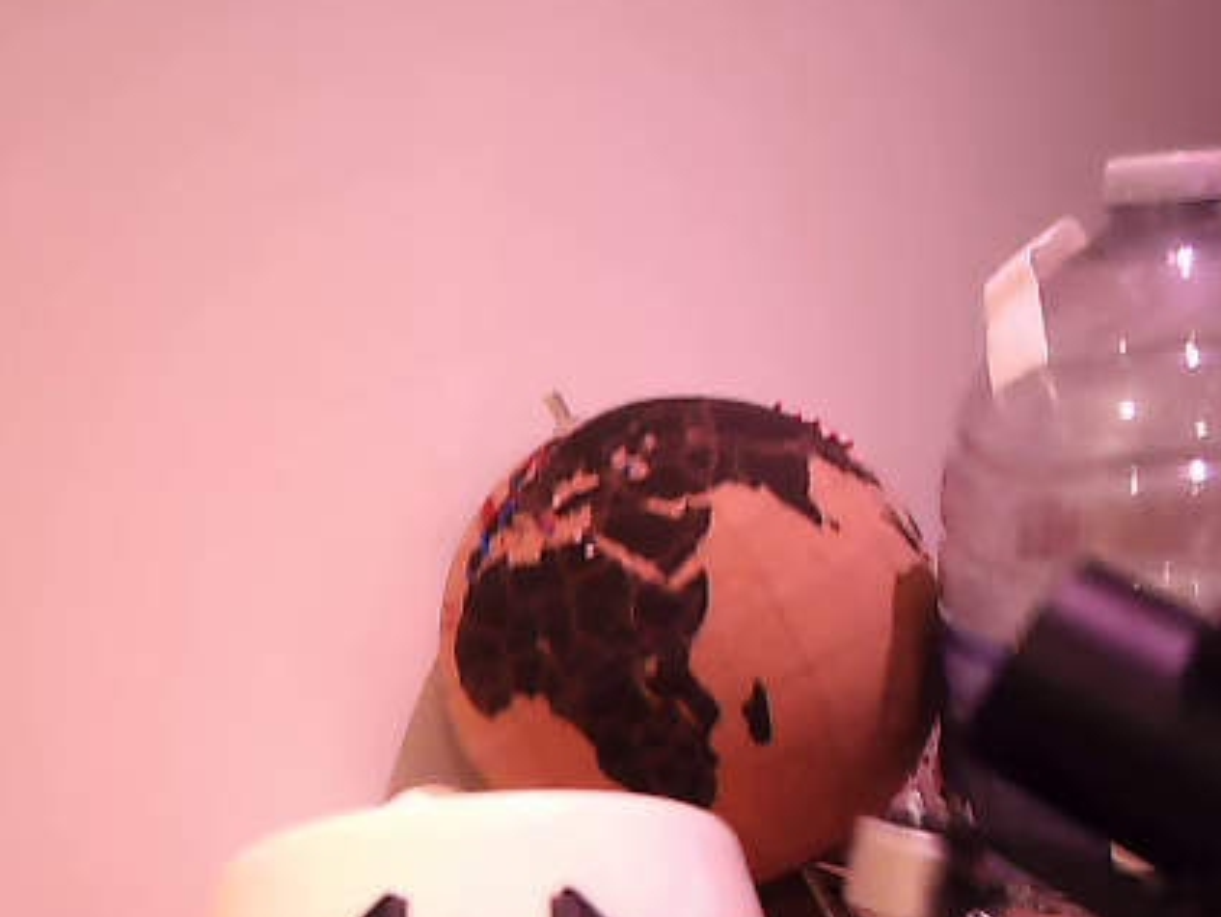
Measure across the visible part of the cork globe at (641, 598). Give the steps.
Real size ≈ 22.1 cm
Edges: (465, 538), (932, 699)
Size in pixels = √((932 - 465)² + (699 - 538)²) = 494 px
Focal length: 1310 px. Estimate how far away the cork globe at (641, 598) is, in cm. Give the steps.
Distance from the camera = focal length · real size / size in pixels = 1310 · 22.1 / 494 = 58.6 cm
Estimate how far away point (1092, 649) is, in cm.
32.4
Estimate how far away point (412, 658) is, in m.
0.682
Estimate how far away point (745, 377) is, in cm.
76.2
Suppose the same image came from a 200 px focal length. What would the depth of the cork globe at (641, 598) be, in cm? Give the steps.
Distance from the camera = focal length · real size / size in pixels = 200 · 22.1 / 494 = 8.9 cm
